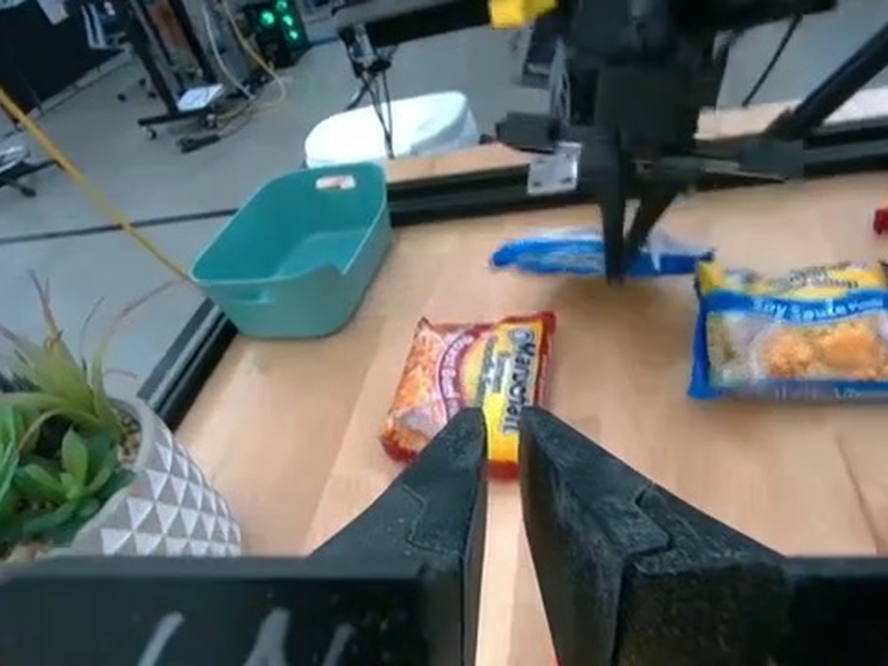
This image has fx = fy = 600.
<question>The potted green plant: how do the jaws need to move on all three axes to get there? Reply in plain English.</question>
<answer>You'd move 202 millimeters to the left, 103 millimeters down and 150 millimeters forward.</answer>
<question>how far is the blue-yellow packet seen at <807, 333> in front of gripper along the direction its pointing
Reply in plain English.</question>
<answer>Something like 247 millimeters.</answer>
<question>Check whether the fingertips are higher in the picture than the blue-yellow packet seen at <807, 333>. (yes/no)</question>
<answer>No.</answer>
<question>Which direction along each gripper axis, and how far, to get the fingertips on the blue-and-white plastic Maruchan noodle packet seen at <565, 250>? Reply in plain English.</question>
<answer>In the end effector's own frame, reaching the blue-and-white plastic Maruchan noodle packet seen at <565, 250> takes a move of 83 millimeters to the right, 47 millimeters down and 403 millimeters forward.</answer>
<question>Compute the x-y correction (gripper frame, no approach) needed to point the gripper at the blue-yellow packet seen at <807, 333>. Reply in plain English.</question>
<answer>The alignment correction needed for the blue-yellow packet seen at <807, 333> in the gripper's frame is 206 millimeters to the right and 66 millimeters down.</answer>
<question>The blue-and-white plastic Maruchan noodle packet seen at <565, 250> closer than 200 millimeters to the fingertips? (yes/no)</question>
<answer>no</answer>
